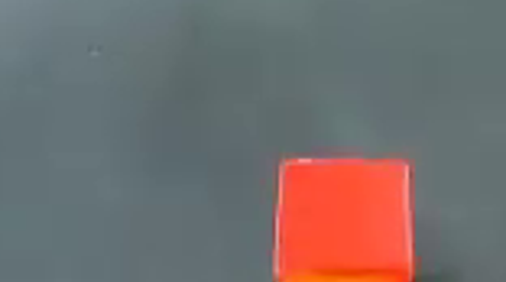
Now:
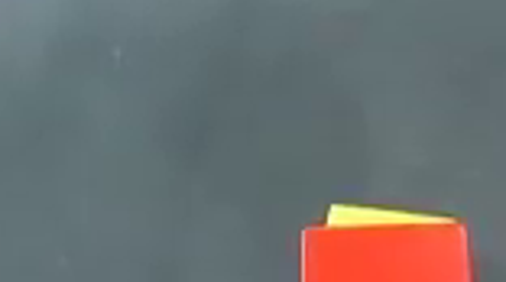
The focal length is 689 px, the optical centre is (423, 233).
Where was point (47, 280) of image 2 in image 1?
[30, 263]
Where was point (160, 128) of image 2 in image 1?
[135, 124]
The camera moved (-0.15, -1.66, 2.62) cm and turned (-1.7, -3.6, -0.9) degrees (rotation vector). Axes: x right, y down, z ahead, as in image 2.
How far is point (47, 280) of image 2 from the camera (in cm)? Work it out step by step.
Same point in image 1: (30, 263)
Lens distortion: too large to triangulate
Depth ~ 24.6 cm
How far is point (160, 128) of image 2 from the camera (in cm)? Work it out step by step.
Same point in image 1: (135, 124)
Lens distortion: too large to triangulate
Depth ~ 27.8 cm
